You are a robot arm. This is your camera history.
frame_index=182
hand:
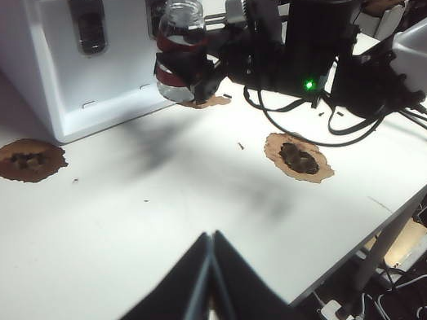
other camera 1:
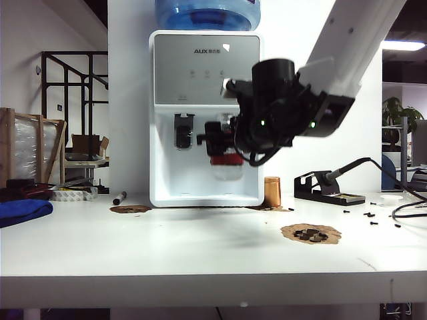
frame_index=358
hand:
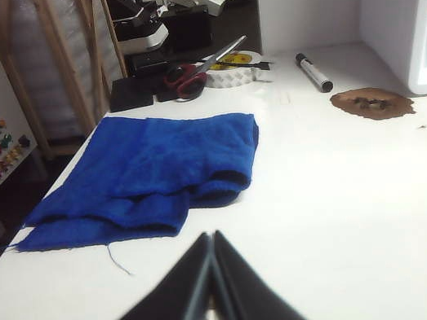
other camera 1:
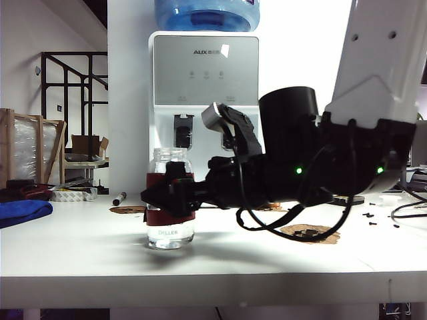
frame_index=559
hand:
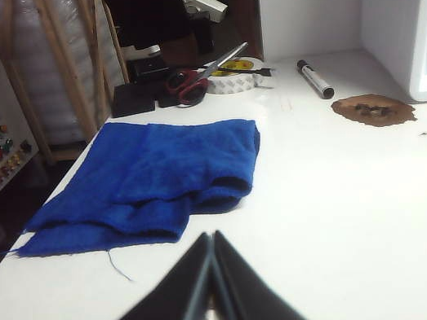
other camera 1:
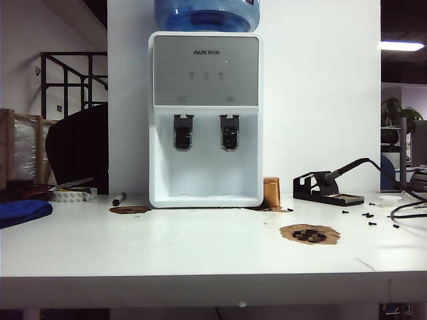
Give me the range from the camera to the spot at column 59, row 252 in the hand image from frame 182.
~0.42 metres
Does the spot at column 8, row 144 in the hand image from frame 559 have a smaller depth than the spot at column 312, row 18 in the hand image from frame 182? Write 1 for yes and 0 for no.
0
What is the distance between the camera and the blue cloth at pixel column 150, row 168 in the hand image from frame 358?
~0.39 metres
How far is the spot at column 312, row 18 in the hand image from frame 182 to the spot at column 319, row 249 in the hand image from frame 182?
~0.27 metres
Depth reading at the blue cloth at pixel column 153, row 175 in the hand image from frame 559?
~0.39 metres
